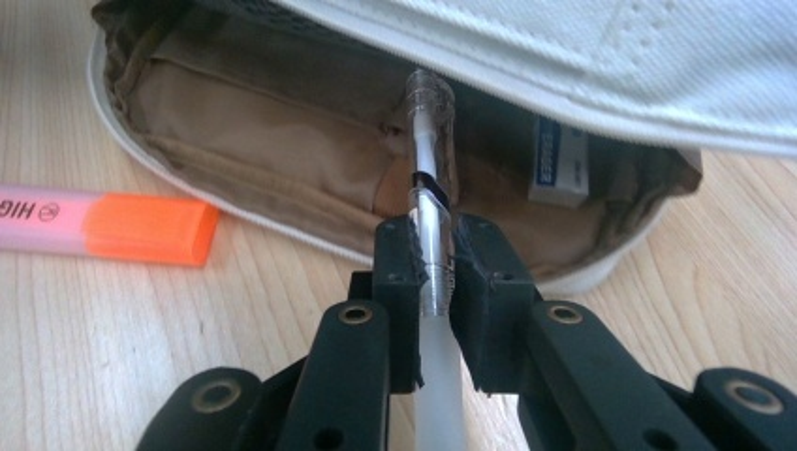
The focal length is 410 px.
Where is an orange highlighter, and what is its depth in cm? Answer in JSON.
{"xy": [136, 228], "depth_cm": 14.2}
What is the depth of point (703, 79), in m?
0.08
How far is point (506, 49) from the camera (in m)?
0.09
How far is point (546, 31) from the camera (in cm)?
8.1
